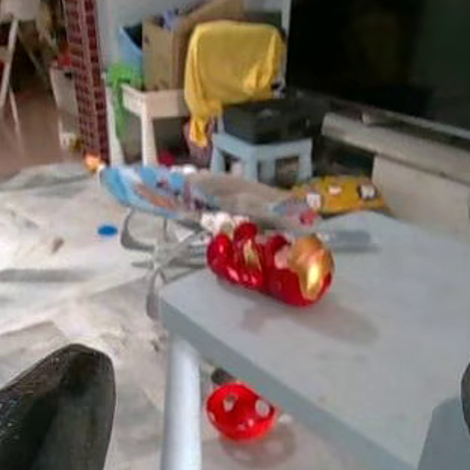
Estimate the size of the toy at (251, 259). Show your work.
Physical span ~ 19.0 cm
Opposite edges: (208, 251), (331, 275)
Span in the image = sqrt((331 - 208)**2 + (275 - 251)**2) = 125 px
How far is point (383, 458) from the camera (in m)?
0.650
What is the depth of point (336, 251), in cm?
103.5
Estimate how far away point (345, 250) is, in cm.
104.0
